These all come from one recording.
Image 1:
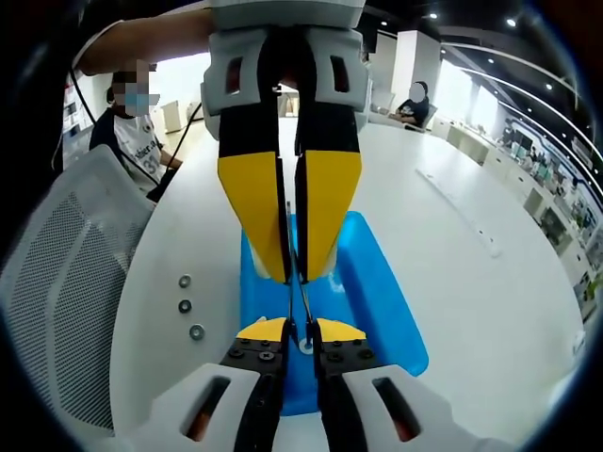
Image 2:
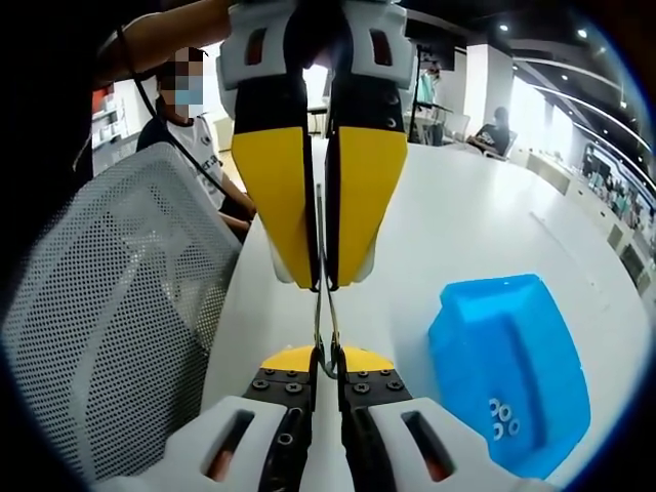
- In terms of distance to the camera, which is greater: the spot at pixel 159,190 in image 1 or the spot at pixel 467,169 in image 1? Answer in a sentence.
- Of the two, the spot at pixel 159,190 in image 1 and the spot at pixel 467,169 in image 1, the farther is the spot at pixel 159,190 in image 1.
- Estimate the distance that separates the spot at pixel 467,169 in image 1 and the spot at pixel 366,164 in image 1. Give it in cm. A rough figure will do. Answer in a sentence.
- Taking depth into account, the spot at pixel 467,169 in image 1 and the spot at pixel 366,164 in image 1 are 51cm apart.
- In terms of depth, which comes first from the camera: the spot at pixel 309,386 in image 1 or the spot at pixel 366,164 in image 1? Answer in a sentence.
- Of the spot at pixel 309,386 in image 1 and the spot at pixel 366,164 in image 1, nearest the camera position is the spot at pixel 309,386 in image 1.
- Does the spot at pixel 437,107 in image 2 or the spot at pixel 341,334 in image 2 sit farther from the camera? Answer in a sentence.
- Comparing how far the spot at pixel 437,107 in image 2 and the spot at pixel 341,334 in image 2 are from the camera, the farther is the spot at pixel 437,107 in image 2.
